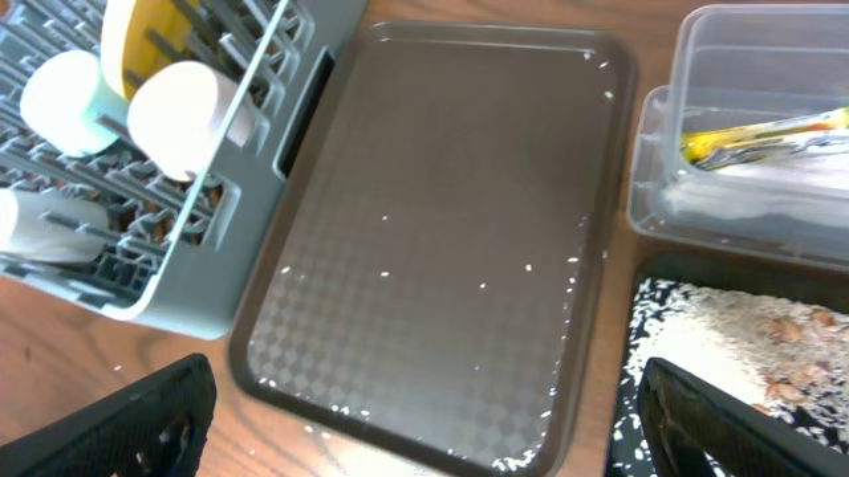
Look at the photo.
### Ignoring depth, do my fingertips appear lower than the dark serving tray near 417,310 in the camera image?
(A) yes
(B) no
A

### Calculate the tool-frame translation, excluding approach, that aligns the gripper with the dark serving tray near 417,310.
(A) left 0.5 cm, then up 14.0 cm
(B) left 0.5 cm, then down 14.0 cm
B

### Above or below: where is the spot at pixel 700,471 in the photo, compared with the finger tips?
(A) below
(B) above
A

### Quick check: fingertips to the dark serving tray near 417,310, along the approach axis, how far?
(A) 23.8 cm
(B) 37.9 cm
A

